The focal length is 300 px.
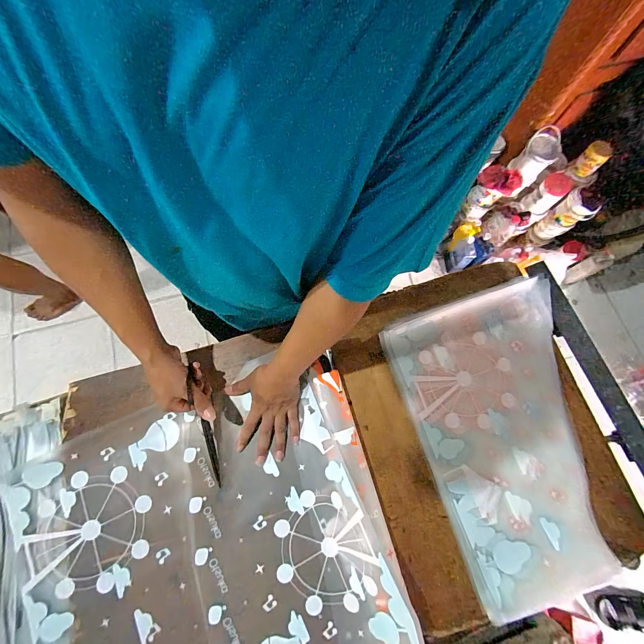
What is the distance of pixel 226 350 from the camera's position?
612 millimetres

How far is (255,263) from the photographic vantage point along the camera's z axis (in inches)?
13.13

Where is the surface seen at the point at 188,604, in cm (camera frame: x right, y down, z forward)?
(-21.6, 45.6, 49.3)

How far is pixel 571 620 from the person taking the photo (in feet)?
3.752

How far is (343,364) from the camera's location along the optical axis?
2.021 feet

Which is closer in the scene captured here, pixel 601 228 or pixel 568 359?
pixel 568 359

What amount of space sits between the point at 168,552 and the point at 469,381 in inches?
24.23

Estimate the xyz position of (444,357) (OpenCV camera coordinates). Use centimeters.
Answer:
(24.4, 7.0, 60.4)

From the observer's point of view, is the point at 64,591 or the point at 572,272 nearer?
the point at 64,591

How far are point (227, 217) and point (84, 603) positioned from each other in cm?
65.0

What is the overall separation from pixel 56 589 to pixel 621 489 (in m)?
0.979

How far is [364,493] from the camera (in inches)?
19.69

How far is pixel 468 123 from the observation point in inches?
7.80

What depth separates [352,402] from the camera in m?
0.595

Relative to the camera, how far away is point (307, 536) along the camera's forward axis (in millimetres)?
531

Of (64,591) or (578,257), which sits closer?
(64,591)

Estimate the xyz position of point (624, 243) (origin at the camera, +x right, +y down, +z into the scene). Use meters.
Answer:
(1.474, -0.382, 1.488)

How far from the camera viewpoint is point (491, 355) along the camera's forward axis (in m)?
0.607

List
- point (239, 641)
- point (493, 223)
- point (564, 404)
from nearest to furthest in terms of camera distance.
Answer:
point (239, 641) → point (564, 404) → point (493, 223)

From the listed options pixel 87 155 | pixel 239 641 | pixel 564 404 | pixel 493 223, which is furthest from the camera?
pixel 493 223

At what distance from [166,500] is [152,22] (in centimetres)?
62.6

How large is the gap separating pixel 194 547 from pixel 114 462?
0.666 ft

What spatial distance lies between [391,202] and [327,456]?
0.454m
